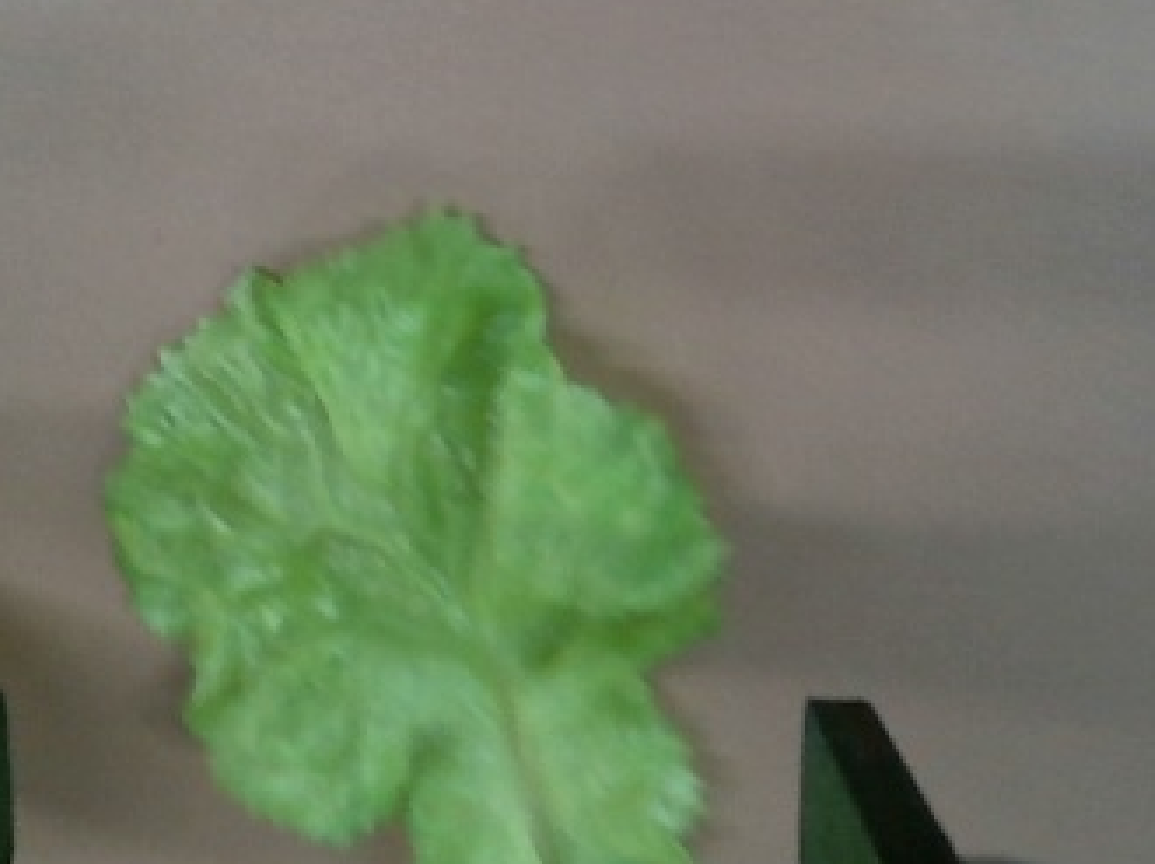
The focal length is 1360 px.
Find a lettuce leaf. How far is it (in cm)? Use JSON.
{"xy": [421, 578], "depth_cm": 28.0}
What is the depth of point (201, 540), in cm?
28.6
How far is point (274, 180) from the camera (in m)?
0.280
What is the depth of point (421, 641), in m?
0.279
